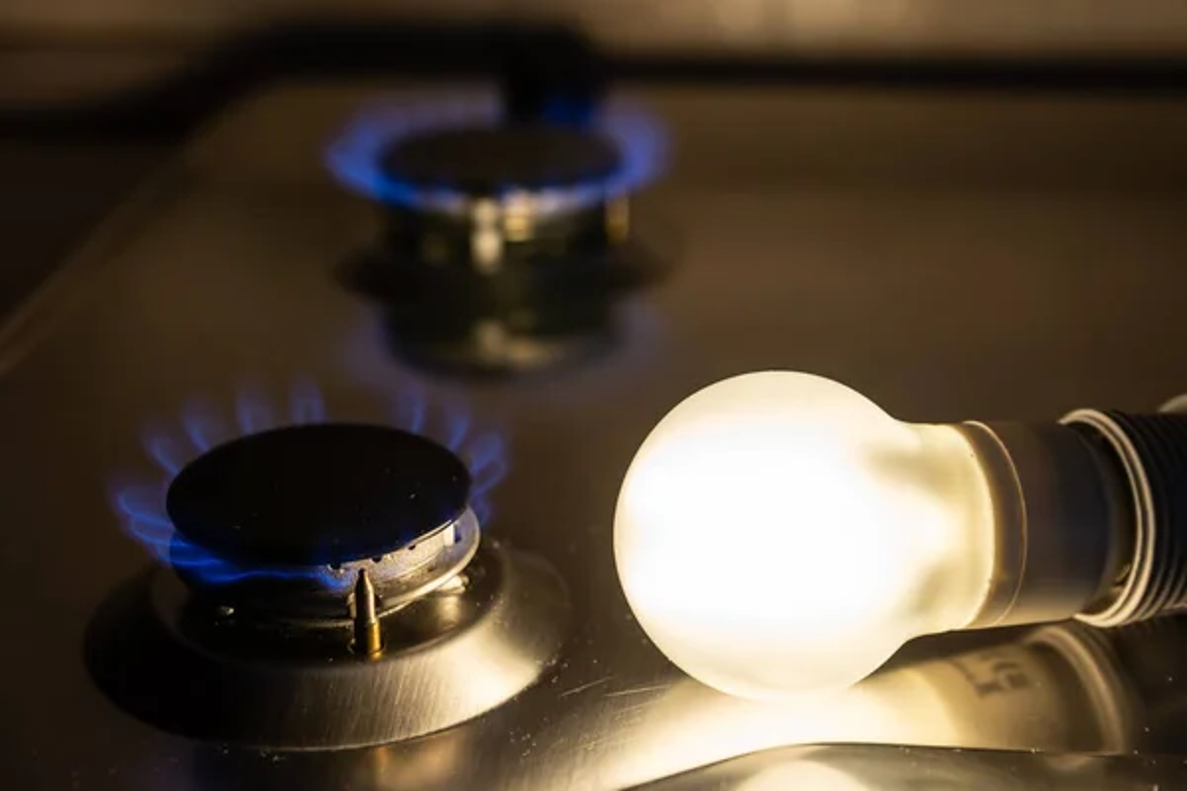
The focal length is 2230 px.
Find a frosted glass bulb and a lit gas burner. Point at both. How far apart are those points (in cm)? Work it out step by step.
Frosted glass bulb: at (800, 534), depth ≈ 34.2 cm
Lit gas burner: at (321, 590), depth ≈ 35.6 cm
Offset in the image plane ≈ 7.6 cm
Depth offset = 35.6 - 34.2 = 1.4 cm
Total distance = sqrt(offset in the image plane^2 + depth offset^2) = sqrt(7.6^2 + 1.4^2) = 7.7 cm
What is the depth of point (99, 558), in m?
0.399
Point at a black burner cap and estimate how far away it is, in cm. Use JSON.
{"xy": [317, 495], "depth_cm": 36.4}
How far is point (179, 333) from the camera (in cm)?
50.1
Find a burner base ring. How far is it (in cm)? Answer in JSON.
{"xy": [335, 681], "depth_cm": 35.5}
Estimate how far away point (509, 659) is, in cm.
36.8
